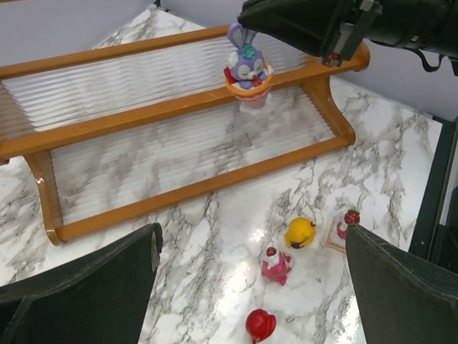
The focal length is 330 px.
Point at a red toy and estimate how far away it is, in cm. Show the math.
Pixel: (261, 322)
Endpoints: (247, 319), (268, 337)
Size in pixels = √((268 - 247)² + (337 - 319)²) = 28 px
Real size ≈ 3.2 cm
Depth = focal length · real size / size in pixels = 330 · 3.2 / 28 = 37.7 cm
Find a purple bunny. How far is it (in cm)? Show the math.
Pixel: (246, 62)
Endpoints: (228, 60), (259, 51)
Size in pixels = √((259 - 228)² + (60 - 51)²) = 32 px
Real size ≈ 3.2 cm
Depth = focal length · real size / size in pixels = 330 · 3.2 / 32 = 33.0 cm
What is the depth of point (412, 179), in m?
0.58
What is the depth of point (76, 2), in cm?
61.0
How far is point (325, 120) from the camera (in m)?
0.63
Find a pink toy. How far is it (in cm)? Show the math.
Pixel: (276, 268)
Endpoints: (262, 260), (289, 271)
Size in pixels = √((289 - 262)² + (271 - 260)²) = 29 px
Real size ≈ 4.0 cm
Depth = focal length · real size / size in pixels = 330 · 4.0 / 29 = 45.5 cm
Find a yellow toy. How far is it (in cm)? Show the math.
Pixel: (300, 234)
Endpoints: (288, 230), (313, 236)
Size in pixels = √((313 - 288)² + (236 - 230)²) = 26 px
Real size ≈ 3.6 cm
Depth = focal length · real size / size in pixels = 330 · 3.6 / 26 = 45.7 cm
